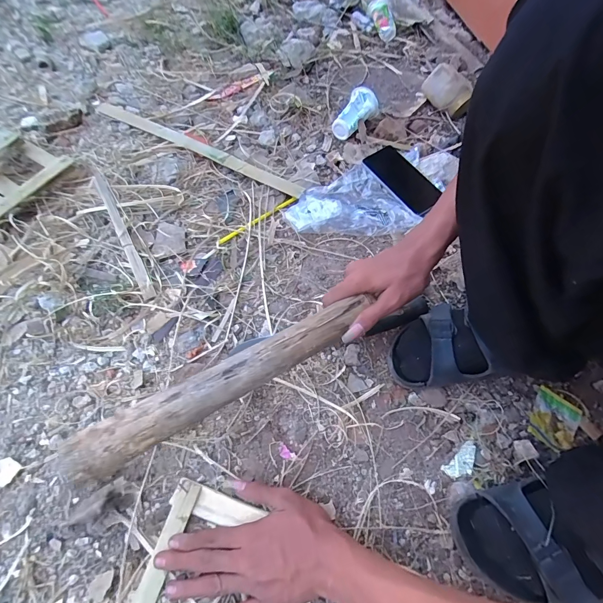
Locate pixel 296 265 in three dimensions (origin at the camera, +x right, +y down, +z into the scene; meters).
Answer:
(-0.008, -0.060, 0.563)

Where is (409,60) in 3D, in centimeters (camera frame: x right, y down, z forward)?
(28.1, -62.6, 88.9)

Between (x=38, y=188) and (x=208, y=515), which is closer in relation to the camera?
(x=208, y=515)

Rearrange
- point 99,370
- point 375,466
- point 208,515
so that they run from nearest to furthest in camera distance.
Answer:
point 208,515 → point 375,466 → point 99,370

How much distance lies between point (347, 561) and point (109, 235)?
1.807ft

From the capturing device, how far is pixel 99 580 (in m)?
0.337

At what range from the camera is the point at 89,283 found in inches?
20.34

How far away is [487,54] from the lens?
2.947 ft

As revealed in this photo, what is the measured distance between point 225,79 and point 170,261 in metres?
0.527

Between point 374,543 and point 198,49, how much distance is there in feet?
3.506

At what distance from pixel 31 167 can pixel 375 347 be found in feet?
2.286

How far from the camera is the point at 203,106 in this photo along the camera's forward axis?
744 millimetres

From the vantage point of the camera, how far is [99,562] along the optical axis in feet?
1.160

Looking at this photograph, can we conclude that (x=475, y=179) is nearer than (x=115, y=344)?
Yes

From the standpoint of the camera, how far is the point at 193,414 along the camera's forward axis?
0.306 meters

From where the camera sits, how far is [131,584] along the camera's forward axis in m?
0.345

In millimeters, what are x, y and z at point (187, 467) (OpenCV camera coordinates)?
(-135, 197, 406)

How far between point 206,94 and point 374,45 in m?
0.506

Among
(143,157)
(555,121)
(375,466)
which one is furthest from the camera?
(143,157)

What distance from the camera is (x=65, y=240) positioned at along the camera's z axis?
1.771 feet

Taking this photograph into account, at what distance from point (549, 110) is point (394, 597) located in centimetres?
33.3

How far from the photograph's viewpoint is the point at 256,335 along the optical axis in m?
0.490
